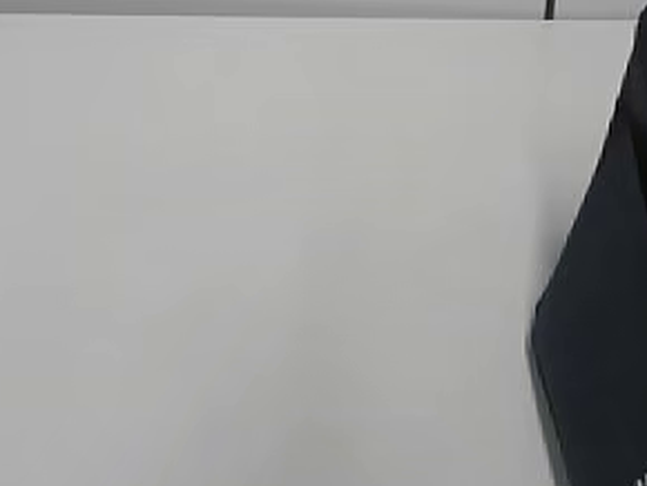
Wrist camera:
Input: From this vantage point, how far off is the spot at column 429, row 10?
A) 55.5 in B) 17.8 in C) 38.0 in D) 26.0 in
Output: D
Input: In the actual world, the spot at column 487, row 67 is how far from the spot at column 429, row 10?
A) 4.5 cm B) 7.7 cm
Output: B
